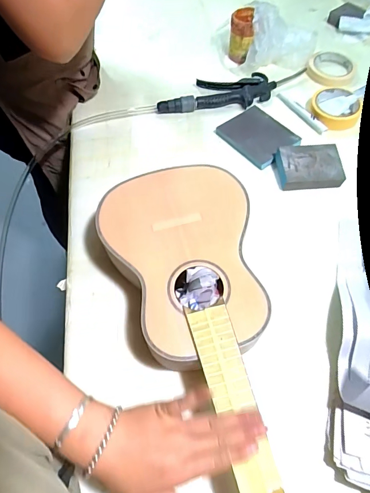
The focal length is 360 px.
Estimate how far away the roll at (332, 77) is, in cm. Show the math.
Edges: (306, 68), (355, 68)
True size ~ 9.8 cm
Size in pixels = 355 - 306 = 49 px
Depth = focal length * true size / size in pixels = 360 * 9.8 / 49 = 72.0 cm
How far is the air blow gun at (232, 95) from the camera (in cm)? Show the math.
Edges: (157, 103), (274, 89)
True size ~ 22.6 cm
Size in pixels = sqrt((274 - 157)**2 + (103 - 89)**2) = 118 px
Depth = focal length * true size / size in pixels = 360 * 22.6 / 118 = 68.9 cm
